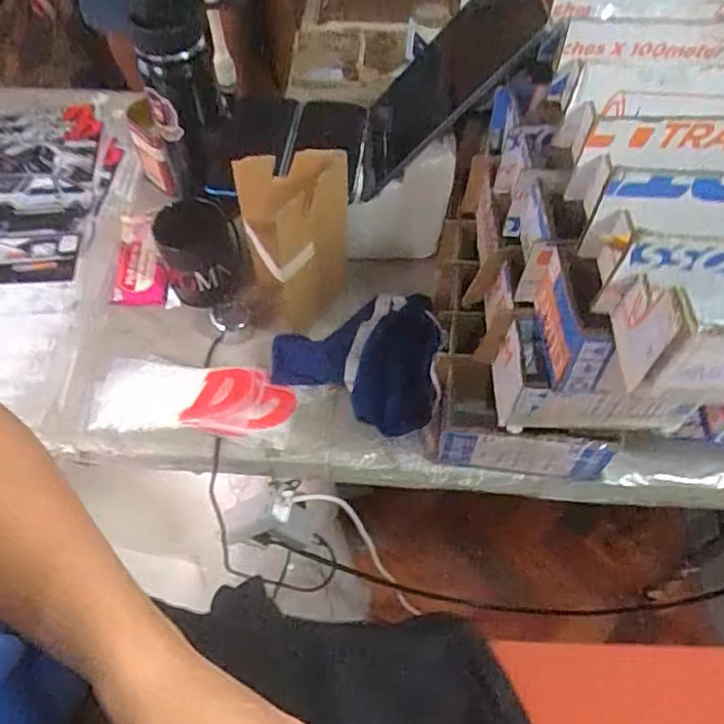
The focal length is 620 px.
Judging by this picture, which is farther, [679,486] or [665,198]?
[679,486]

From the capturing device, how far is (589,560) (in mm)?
1350

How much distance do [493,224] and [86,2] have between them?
6.188 ft

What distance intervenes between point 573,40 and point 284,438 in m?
0.439

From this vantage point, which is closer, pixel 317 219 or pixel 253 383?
pixel 317 219

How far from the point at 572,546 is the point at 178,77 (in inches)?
46.65

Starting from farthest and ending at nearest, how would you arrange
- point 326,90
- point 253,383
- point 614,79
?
point 326,90
point 253,383
point 614,79

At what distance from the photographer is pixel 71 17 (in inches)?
83.79

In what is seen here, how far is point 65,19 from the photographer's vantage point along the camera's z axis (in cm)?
217.7

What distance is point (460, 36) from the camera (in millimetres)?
731

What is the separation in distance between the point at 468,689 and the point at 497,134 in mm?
479

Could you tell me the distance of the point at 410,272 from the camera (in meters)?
0.803

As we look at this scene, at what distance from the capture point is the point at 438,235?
29.10 inches

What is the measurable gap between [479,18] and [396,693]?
0.708 m

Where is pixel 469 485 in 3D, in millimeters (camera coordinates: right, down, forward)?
(108, 125, 631)

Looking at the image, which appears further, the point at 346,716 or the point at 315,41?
the point at 315,41

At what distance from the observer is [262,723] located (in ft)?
0.951

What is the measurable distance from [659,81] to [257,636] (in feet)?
1.587

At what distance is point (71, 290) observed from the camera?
0.763 metres

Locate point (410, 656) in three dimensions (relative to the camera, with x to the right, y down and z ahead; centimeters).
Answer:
(3.1, 18.8, 39.8)

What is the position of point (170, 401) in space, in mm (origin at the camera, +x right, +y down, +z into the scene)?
(-203, 42, 660)

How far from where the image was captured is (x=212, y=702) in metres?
0.293

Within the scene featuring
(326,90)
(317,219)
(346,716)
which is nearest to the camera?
(346,716)
